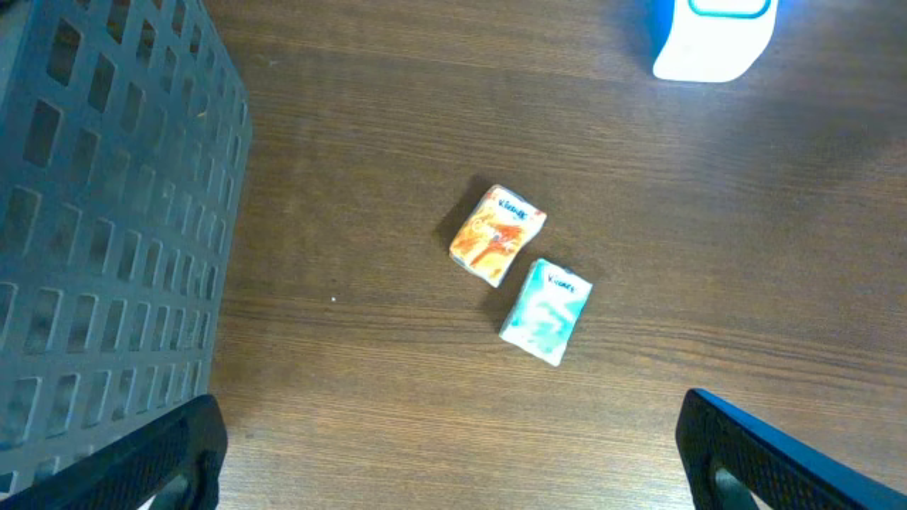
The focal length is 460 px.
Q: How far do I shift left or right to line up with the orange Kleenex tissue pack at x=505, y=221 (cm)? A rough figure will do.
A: Roughly 4 cm to the right for the orange Kleenex tissue pack at x=505, y=221.
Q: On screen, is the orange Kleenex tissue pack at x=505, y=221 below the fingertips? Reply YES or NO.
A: NO.
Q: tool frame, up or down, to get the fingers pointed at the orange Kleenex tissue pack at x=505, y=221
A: In the gripper frame, pointing straight at the orange Kleenex tissue pack at x=505, y=221 requires the gripper to move down.
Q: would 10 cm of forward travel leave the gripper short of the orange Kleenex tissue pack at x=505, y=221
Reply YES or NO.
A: YES
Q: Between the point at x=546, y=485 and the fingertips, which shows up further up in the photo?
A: In the photo, the fingertips appear further up.
